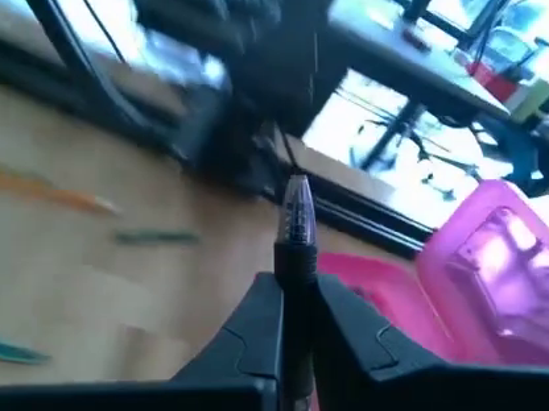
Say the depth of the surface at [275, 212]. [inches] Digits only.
20.5

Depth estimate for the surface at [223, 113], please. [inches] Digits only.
18.3

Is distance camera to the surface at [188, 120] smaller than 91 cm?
Yes.

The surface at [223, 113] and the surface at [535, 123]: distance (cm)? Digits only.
216.8

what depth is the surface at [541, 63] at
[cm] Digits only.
299.7

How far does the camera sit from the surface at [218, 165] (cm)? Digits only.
49.3

